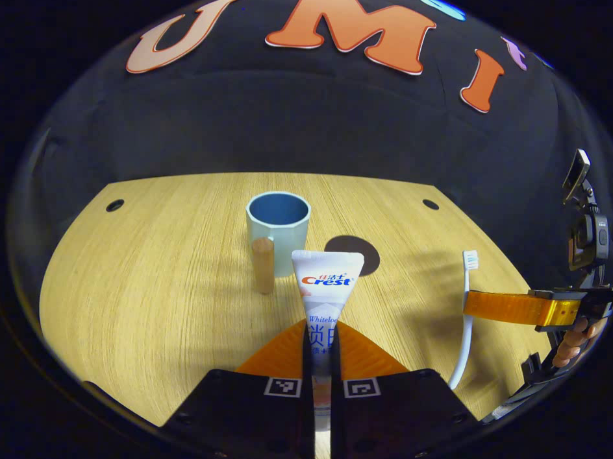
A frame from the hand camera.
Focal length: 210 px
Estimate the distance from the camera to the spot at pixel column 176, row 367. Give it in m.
0.149 meters
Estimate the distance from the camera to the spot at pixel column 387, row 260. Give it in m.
0.328 meters
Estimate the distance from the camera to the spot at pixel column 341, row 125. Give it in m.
0.443 meters
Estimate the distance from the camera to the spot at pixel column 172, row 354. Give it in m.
0.159 meters
